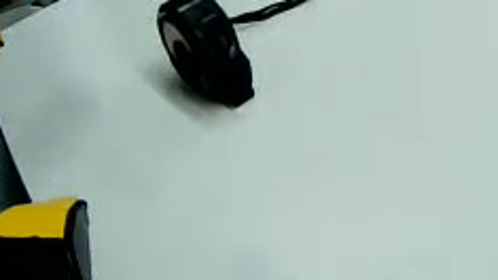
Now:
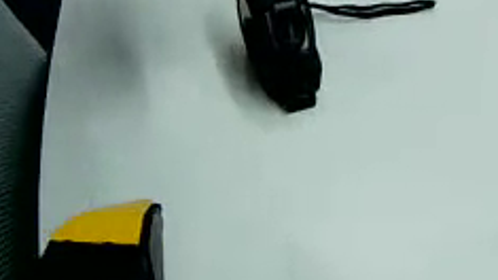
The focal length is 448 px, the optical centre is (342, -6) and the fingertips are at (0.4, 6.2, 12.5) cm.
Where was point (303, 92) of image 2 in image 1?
[244, 88]
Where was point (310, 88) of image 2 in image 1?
[247, 84]
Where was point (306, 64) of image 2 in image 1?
[237, 65]
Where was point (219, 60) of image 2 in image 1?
[156, 86]
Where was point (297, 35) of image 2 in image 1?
[226, 40]
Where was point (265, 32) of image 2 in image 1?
[200, 46]
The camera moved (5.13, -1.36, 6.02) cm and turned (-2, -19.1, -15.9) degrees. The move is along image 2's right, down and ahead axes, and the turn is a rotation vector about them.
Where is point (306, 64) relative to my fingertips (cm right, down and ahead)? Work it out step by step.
Match in image 1: (237, 65)
Lens distortion: small
Without the rotation = (237, 65) rotated by (2, 19.1, 15.9) degrees = (374, 37)
Disparity in x = 374 - 306 = 68 px
Pixels from centre = 374 - 342 = 32 px
Depth = (focal length * move right - pixels from centre * move ahead) / disparity = (448 * 5.13 - 32 * 6.02) / 68 = (2298.24 - 192.64) / 68 = 2105.6 / 68 = 31.0 cm
Right of the camera = (x - centre x) * depth / focal length = (306 - 342) * 31.0 / 448 = -2.5 cm
Down from the camera = (y - centre y) * depth / focal length = (64 - (-6)) * 31.0 / 448 = 4.8 cm
Offset = (right, down, depth) - fingertips = (-2.5, 4.8, 31.0) - (0.4, 6.2, 12.5) = (-2.9, -1.4, 18.5) cm
Is that point where the fingertips would close? no
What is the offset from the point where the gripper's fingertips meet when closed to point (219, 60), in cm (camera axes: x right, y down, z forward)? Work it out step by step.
Match in image 1: (156, 86)
Lens distortion: too large to triangulate
Depth by eye ~ 37.2 cm
Right of the camera ~ -10.6 cm
Down from the camera ~ 5.7 cm
Offset = (right, down, depth) - fingertips = (-10.6, 5.7, 37.2) - (0.4, 6.2, 12.5) = (-11.0, -0.5, 24.7) cm
Is that point where the fingertips would close? no
